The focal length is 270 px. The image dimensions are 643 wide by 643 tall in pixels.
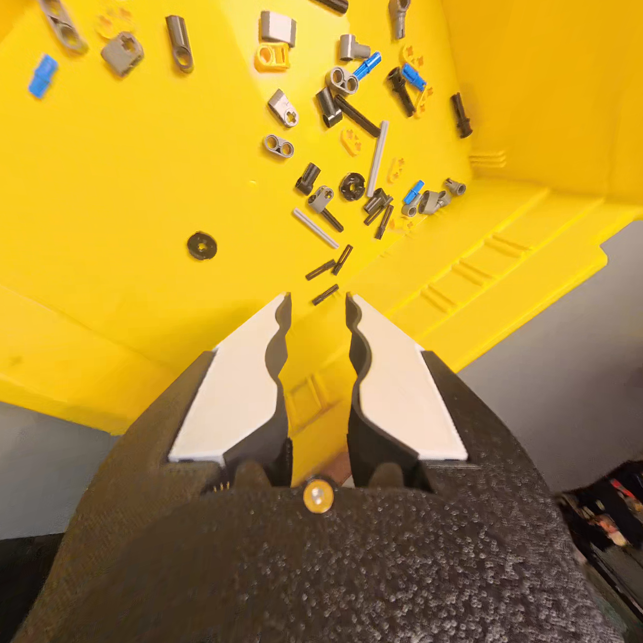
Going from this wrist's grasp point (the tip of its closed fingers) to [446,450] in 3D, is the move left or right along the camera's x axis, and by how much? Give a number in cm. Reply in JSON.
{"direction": "right", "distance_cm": 2.9}

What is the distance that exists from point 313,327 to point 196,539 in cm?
15.7

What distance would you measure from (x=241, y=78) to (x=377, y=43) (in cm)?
6.9

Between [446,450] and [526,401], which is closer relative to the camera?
[446,450]

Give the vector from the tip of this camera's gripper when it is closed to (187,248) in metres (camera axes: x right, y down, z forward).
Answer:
(-0.077, -0.028, 0.003)

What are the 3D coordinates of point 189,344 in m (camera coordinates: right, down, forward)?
(-0.093, 0.016, 0.191)

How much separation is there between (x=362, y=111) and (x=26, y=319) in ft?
0.683

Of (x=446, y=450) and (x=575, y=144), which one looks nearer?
(x=446, y=450)

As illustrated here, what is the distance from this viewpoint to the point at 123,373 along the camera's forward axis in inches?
6.52

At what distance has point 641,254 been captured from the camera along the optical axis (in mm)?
241

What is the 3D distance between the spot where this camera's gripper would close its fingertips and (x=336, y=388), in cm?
5.8

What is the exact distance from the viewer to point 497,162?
0.551 ft

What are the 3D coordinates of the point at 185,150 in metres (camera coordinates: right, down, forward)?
(-0.066, -0.083, 0.131)

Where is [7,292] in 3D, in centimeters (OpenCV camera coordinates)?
(-16.3, -1.5, 14.0)

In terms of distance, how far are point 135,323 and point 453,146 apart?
0.232m

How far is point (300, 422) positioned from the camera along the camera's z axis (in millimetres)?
167

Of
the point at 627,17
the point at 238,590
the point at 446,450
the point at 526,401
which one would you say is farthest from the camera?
the point at 526,401

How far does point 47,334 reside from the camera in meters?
0.144

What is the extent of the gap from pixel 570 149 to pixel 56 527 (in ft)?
1.588

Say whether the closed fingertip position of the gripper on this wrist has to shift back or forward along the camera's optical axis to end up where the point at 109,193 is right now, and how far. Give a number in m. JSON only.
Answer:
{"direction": "back", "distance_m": 0.022}

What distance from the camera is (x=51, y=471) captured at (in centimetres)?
21.7

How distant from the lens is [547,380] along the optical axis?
321 millimetres

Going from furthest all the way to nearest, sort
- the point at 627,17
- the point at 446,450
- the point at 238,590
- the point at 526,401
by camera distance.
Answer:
1. the point at 526,401
2. the point at 627,17
3. the point at 446,450
4. the point at 238,590

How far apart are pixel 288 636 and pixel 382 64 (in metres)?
0.205

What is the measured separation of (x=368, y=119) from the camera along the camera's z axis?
0.149 m

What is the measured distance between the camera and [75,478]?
0.229m

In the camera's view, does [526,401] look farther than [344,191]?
Yes
